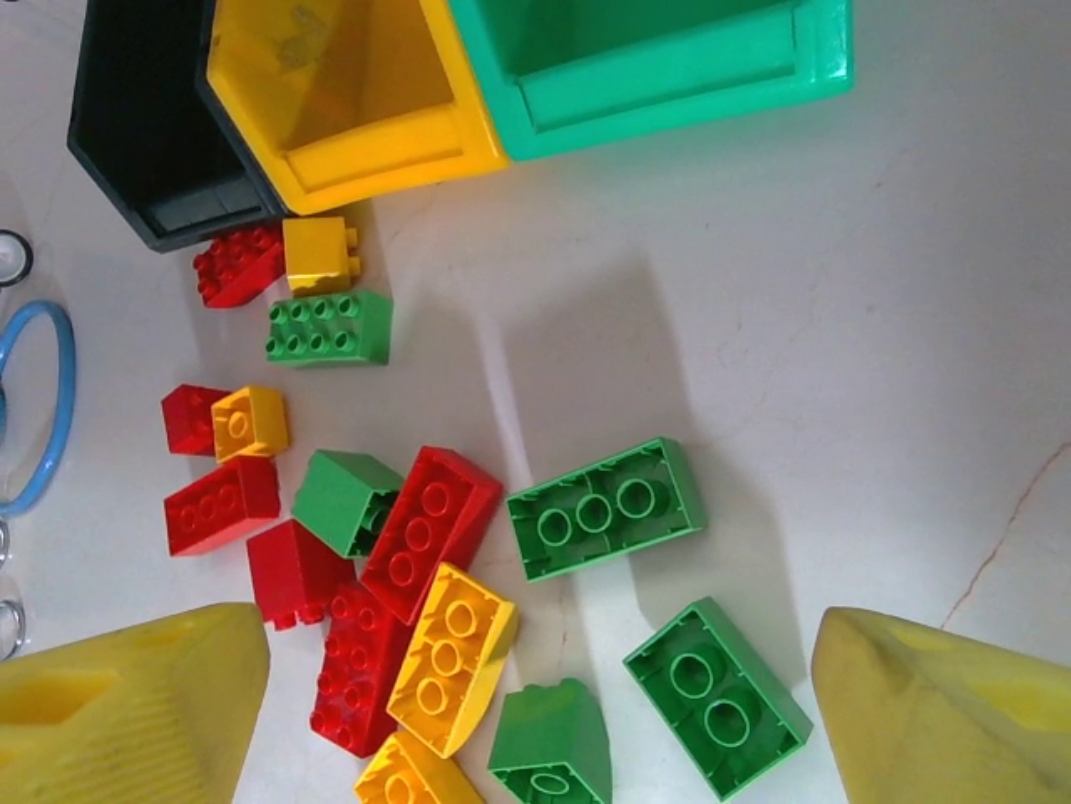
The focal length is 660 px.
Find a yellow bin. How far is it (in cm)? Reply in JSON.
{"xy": [352, 96], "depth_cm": 33.0}
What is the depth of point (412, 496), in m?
0.267
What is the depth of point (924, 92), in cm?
20.9
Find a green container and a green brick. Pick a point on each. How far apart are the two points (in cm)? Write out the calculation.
Green container: pixel (578, 74), depth ≈ 22.2 cm
Green brick: pixel (715, 694), depth ≈ 20.3 cm
Gap in the image plane ≈ 20.6 cm
Depth gap = 22.2 − 20.3 = 1.9 cm
Total distance = √(gap in the image plane² + depth gap²) = √(20.6² + 1.9²) = 20.7 cm
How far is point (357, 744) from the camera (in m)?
0.265
